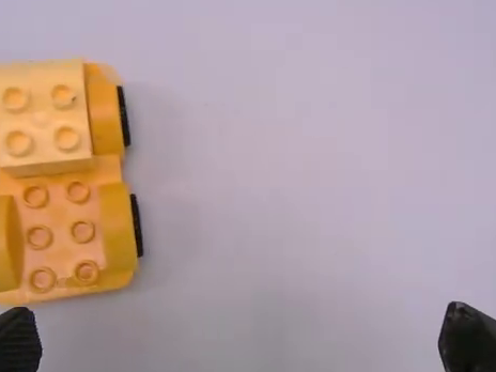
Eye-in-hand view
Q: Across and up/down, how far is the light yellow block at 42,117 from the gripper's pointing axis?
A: left: 0.070 metres / up: 0.026 metres
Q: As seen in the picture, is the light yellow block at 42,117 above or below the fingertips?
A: above
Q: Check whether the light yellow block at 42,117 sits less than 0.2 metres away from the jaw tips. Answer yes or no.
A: yes
